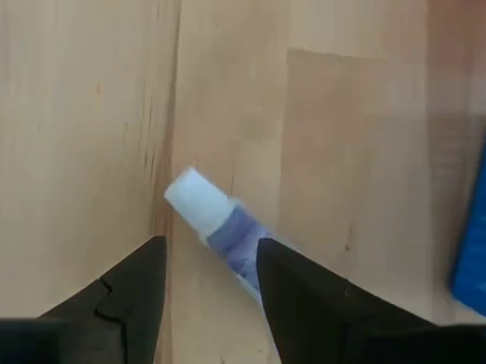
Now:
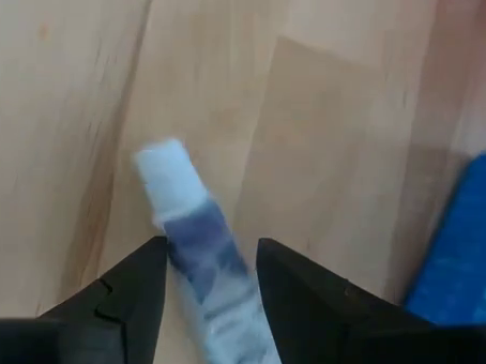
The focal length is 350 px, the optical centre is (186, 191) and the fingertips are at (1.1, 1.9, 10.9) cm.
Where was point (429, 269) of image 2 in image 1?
[474, 228]
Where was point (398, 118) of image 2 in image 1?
[410, 97]
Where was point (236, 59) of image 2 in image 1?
[255, 75]
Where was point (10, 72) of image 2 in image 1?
[78, 125]
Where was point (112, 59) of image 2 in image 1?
[155, 95]
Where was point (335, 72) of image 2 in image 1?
[343, 69]
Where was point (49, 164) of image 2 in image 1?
[119, 189]
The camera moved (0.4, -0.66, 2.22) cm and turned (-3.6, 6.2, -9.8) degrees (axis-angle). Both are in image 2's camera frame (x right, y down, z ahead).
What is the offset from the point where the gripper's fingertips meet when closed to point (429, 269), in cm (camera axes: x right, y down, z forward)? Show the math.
In image 1: (474, 228)
Lens distortion: small
Corrected for the turn = (474, 228) rotated by (3.6, -6.2, 9.8) degrees = (406, 245)
Shift in y = 245 − 269 = -24 px
Pixels from centre = 245 − 191 = 54 px
Depth = (focal length × move down − pixels from centre × move ahead) / shift = (350 × (-0.66) − 54 × 2.22) / (-24) = (-231 − 119.88) / (-24) = -350.88 / (-24) = 14.6 cm
Right of the camera ≈ 10.3 cm
Down from the camera ≈ 3.3 cm
From the fingertips = (right, down, depth) − fingertips = (10.3, 3.3, 14.6) − (1.1, 1.9, 10.9) = (9.2, 1.4, 3.7) cm
Between the fingers? no
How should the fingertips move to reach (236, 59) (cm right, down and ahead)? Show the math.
In image 1: (255, 75)
Lens distortion: small
Corrected for the turn = (255, 75) rotated by (3.6, -6.2, 9.8) degrees = (238, 63)
Shift in y = 63 − 59 = 4 px, too small to triangulate
Estimated depth ≈ 12.3 cm
Right of the camera = (x − centre x) × depth / focal length = (236 − 186) × 12.3 / 350 = 1.8 cm
Down from the camera = (y − centre y) × depth / focal length = (59 − 191) × 12.3 / 350 = -4.6 cm
From the fingertips = (right, down, depth) − fingertips = (1.8, -4.6, 12.3) − (1.1, 1.9, 10.9) = (0.7, -6.5, 1.4) cm
Between the fingers? no
